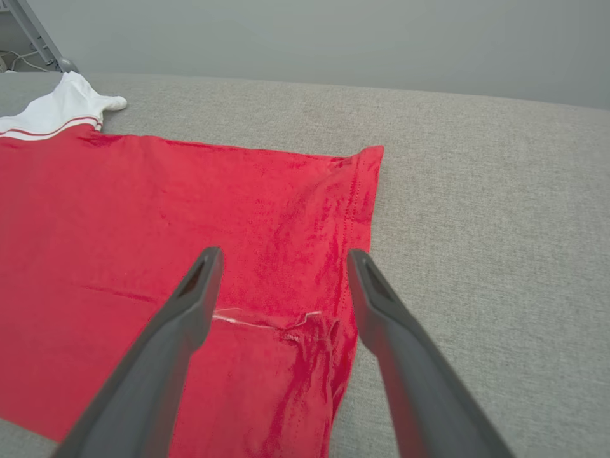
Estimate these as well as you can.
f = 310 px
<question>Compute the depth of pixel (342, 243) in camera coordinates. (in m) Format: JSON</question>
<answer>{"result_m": 0.218}</answer>
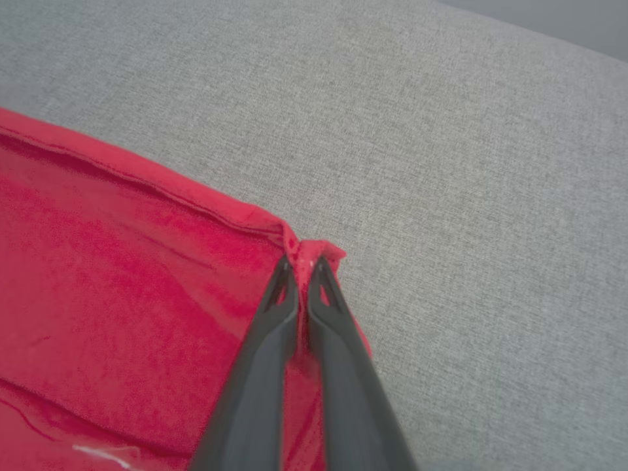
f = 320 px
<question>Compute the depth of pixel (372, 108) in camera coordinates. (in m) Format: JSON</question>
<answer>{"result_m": 0.201}</answer>
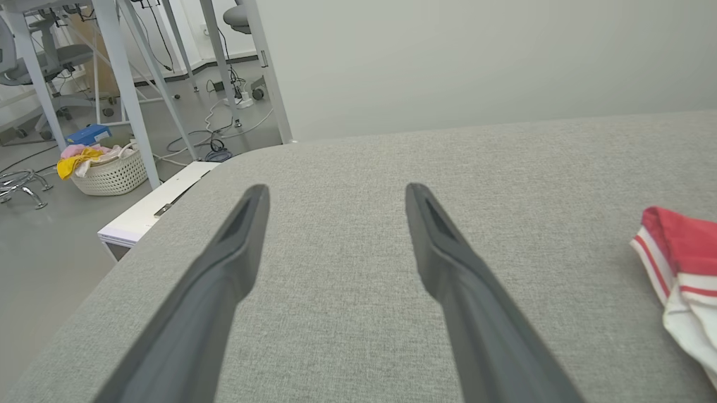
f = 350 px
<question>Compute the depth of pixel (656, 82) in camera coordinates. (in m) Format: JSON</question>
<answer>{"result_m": 0.605}</answer>
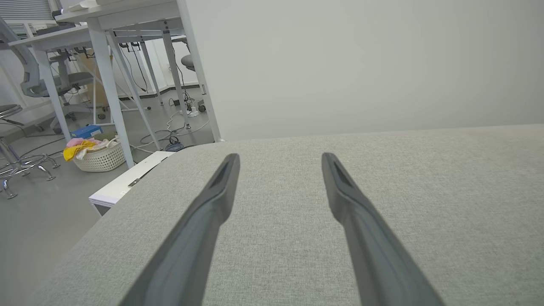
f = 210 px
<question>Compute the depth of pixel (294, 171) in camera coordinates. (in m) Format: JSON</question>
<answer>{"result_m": 0.360}</answer>
